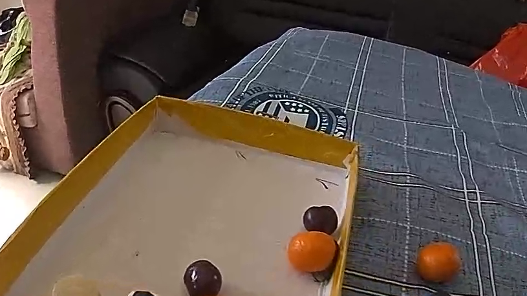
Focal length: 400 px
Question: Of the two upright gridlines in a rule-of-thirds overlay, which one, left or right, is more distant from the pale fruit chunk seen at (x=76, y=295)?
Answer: Right

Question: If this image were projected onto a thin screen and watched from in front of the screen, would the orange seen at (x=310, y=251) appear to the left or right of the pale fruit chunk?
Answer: Right

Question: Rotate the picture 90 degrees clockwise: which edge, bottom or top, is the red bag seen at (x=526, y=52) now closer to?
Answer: Bottom

